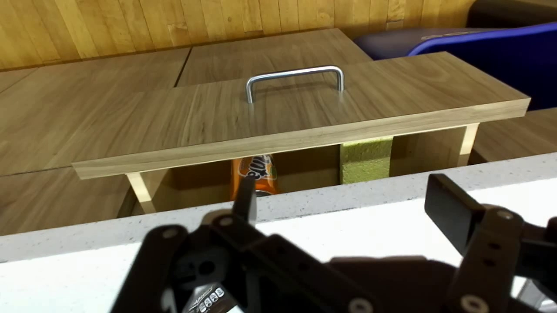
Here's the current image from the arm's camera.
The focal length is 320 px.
Of the pair pixel (385, 145) and pixel (9, 265), the one farther out is pixel (385, 145).
Between pixel (31, 26) and pixel (219, 180), the one lying at greater depth is pixel (31, 26).
The camera sees pixel (254, 296) at a depth of 9.5 centimetres.
Along the camera's viewing axis, pixel (424, 222) is 31.3 centimetres out.
